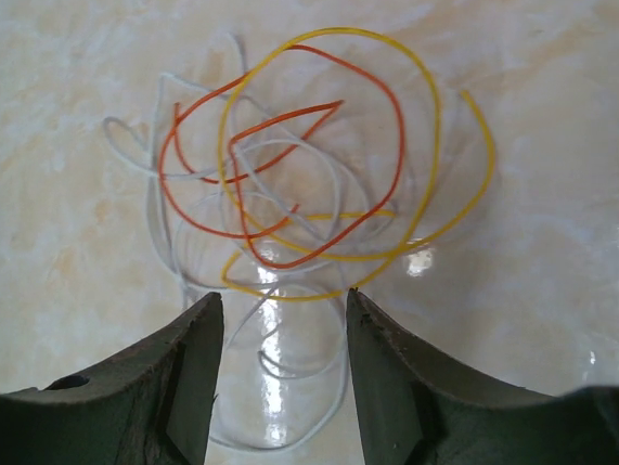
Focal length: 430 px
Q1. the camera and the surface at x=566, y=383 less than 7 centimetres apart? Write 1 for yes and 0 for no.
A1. 0

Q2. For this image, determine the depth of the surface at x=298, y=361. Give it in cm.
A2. roughly 19.6 centimetres

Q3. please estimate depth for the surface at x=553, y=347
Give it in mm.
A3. roughly 153 millimetres

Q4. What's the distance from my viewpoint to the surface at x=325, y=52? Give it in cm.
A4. roughly 19.5 centimetres

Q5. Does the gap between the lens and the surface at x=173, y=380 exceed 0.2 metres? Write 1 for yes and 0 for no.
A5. 0

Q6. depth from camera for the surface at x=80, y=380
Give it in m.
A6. roughly 0.072 metres

